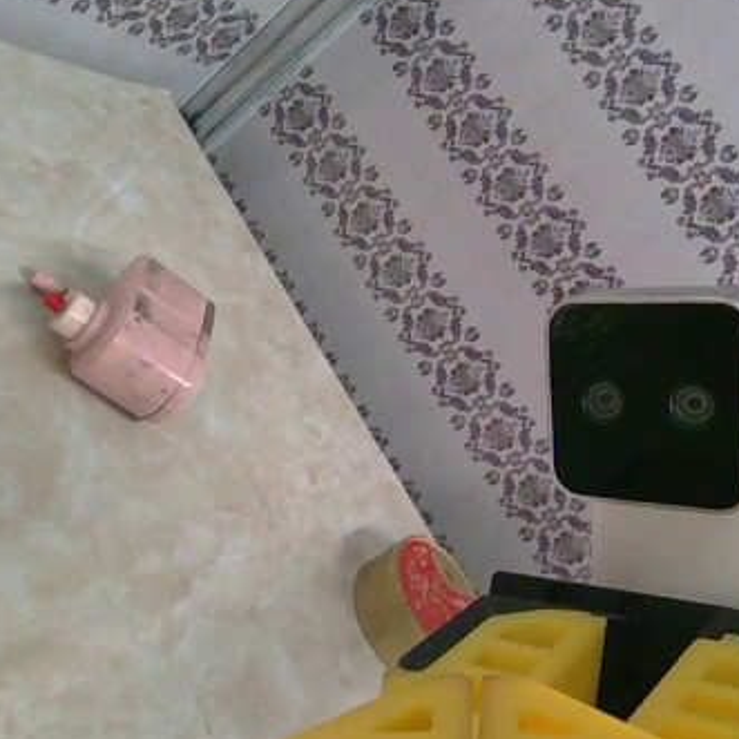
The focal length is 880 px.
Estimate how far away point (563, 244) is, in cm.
76.1
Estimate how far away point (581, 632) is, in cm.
15.2
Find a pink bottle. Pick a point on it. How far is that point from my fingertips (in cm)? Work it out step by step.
Where the fingertips would meet: at (475, 723), depth ≈ 9.4 cm
Pink bottle: at (137, 344), depth ≈ 48.7 cm
Forward = object depth - fingertip depth = 48.7 - 9.4 = 39.3 cm
Right of the fingertips ≈ -18.4 cm
Down from the fingertips ≈ -6.6 cm
Total distance = √(forward² + right² + down²) = √(39.3² + (-18.4)² + (-6.6)²) = 43.9 cm
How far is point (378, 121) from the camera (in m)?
0.811
